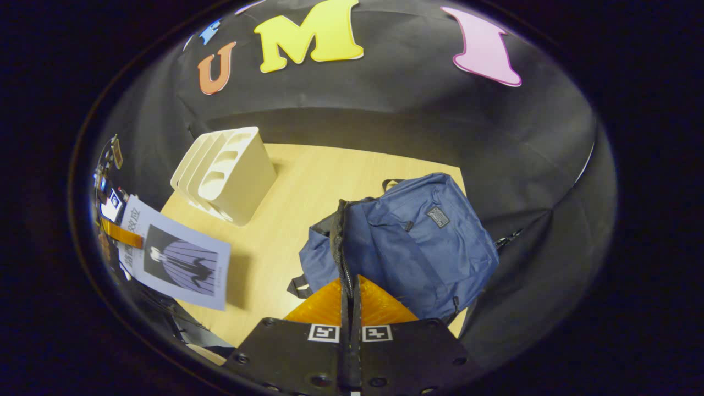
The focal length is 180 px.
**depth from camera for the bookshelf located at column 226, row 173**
33.0 cm

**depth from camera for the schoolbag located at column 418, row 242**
32.8 cm

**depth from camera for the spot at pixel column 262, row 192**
47.8 cm

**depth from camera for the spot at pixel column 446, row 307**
25.3 cm

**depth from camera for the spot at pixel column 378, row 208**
36.5 cm

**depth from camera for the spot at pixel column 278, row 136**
60.4 cm

